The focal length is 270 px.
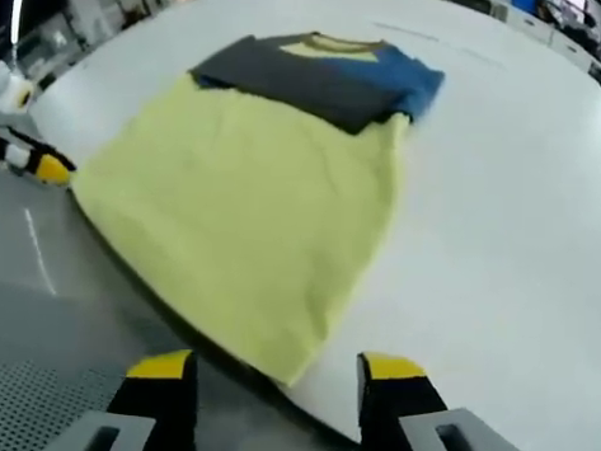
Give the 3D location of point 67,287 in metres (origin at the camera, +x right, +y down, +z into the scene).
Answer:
(-0.223, 0.058, 0.183)

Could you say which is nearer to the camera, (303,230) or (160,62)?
(303,230)

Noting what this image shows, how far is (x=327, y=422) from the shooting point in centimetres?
12.0

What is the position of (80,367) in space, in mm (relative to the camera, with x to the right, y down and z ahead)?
(-178, 116, 142)

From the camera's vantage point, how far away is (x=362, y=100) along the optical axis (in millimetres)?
252

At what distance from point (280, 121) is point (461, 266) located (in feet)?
0.680

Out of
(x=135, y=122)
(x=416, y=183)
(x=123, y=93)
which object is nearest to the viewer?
(x=416, y=183)

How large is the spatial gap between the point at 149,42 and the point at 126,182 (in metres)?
0.720

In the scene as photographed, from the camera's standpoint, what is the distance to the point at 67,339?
15.5cm

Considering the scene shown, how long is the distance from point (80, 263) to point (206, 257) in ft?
0.484

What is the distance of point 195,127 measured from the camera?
272 millimetres

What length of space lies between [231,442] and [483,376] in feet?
0.516

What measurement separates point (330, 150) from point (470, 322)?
6.76 inches

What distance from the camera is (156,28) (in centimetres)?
75.4

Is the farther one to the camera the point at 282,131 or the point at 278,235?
the point at 282,131

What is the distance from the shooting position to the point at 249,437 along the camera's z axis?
0.118 meters

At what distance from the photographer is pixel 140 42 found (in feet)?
2.182

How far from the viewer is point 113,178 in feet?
0.819

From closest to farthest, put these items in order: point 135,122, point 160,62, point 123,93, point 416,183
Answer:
point 416,183
point 135,122
point 123,93
point 160,62

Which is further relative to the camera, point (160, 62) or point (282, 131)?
point (160, 62)

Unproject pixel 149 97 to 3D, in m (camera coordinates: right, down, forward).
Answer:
(-0.239, -0.213, 0.352)

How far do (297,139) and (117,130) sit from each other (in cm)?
28.4

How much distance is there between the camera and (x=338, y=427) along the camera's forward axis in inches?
4.61
